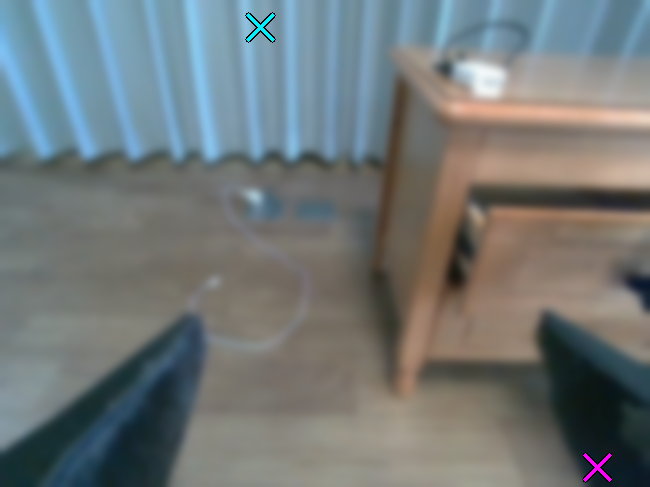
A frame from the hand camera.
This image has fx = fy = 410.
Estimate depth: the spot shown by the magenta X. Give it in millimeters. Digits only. 79
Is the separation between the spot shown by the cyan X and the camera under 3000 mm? Yes.
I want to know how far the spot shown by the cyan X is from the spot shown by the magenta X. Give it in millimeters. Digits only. 1460
